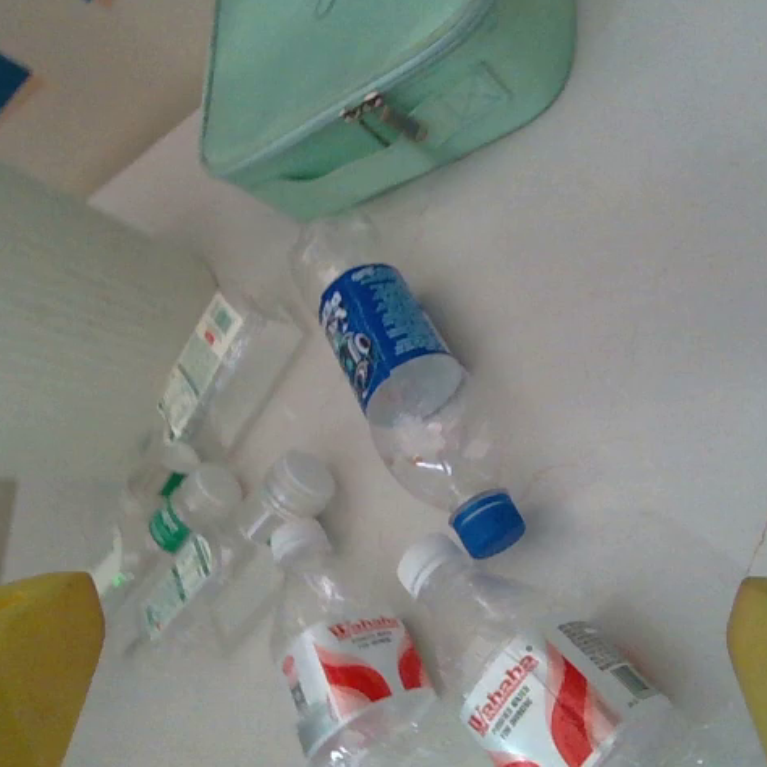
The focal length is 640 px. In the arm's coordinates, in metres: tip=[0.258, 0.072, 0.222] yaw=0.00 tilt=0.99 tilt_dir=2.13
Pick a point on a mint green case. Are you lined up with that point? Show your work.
Mint green case: pixel (377, 73)
Going straight down, the gripper lands at: (747, 597)
Offset right in the image ≈ -0.122 m
Offset up in the image ≈ 0.265 m
Image right, in the arm's axes = (cos(yaw), sin(yaw)) = (cos(0.00), sin(0.00)) = (1.000, 0.000)
Image up, in the arm's axes = (-sin(yaw), cos(yaw)) = (0.000, 1.000)
Move = offset right * image right + offset up * image up = -0.122 * (1.000, 0.000) + 0.265 * (0.000, 1.000) = (-0.122, 0.265) m
Target = tip + move = (0.258, 0.072) + (-0.122, 0.265) = (0.136, 0.337) m
Distance to move = sqrt((-0.122)^2 + 0.265^2) = 0.292 m
Lined up (within 0.02 m)? 0.292 >= 0.02, so no
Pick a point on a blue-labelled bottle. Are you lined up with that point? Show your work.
Blue-labelled bottle: pixel (387, 337)
Going straight down, the gripper lands at: (747, 597)
Offset right in the image ≈ -0.141 m
Offset up in the image ≈ 0.128 m
Image right, in the arm's axes = (cos(yaw), sin(yaw)) = (cos(0.00), sin(0.00)) = (1.000, 0.000)
Image up, in the arm's axes = (-sin(yaw), cos(yaw)) = (0.000, 1.000)
Move = offset right * image right + offset up * image up = -0.141 * (1.000, 0.000) + 0.128 * (0.000, 1.000) = (-0.141, 0.128) m
Target = tip + move = (0.258, 0.072) + (-0.141, 0.128) = (0.117, 0.200) m
Distance to move = sqrt((-0.141)^2 + 0.128^2) = 0.190 m
Lined up (within 0.02 m)? 0.190 >= 0.02, so no
